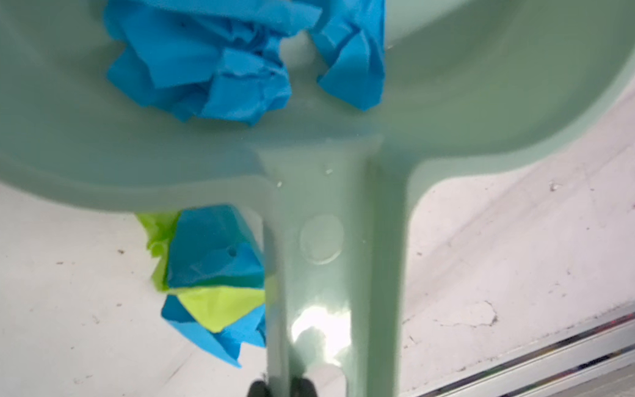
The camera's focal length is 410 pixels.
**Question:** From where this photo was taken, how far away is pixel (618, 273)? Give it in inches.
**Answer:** 7.8in

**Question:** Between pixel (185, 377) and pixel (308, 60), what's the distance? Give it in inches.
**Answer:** 5.1in

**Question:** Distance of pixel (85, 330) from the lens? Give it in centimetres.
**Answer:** 14.1cm

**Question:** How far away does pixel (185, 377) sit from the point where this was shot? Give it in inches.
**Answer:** 6.6in

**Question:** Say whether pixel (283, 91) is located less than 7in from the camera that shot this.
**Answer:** yes

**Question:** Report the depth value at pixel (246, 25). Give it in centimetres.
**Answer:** 8.0cm

